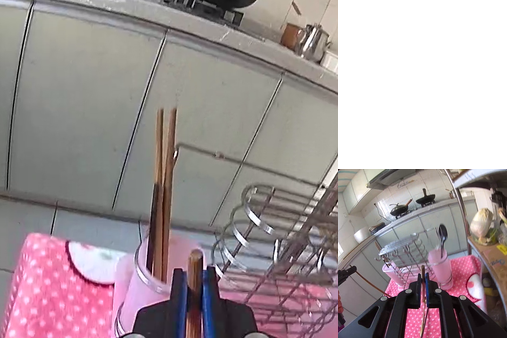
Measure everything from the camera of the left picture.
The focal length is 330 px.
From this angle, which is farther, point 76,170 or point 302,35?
point 302,35

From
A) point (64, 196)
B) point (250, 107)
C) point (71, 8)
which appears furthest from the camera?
point (64, 196)

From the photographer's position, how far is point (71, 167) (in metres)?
1.101

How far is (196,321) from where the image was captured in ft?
0.378

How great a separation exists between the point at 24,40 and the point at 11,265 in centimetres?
67.2

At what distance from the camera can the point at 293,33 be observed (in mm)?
1316

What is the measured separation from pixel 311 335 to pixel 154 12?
0.848 metres

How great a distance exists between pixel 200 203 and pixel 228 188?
123 millimetres

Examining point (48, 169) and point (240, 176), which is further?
point (240, 176)

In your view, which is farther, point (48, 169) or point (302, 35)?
point (302, 35)

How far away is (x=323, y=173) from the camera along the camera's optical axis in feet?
4.073

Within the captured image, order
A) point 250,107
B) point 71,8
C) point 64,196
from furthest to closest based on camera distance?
point 64,196
point 250,107
point 71,8

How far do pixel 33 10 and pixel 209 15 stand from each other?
59.1cm

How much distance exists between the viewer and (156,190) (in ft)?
0.859

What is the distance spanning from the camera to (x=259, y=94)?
103.3 cm

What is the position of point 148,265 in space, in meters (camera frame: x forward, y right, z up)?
(0.260, -0.017, -0.077)

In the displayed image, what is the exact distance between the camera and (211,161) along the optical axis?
1159 mm

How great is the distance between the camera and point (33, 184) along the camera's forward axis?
1.117 metres

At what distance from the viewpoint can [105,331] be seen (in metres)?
0.355

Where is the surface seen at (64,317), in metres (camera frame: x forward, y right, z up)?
(0.350, -0.126, -0.170)

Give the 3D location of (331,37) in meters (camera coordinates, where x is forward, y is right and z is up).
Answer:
(1.344, 0.746, 0.634)

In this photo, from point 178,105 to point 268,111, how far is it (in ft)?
0.994

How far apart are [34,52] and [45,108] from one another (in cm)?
18.0
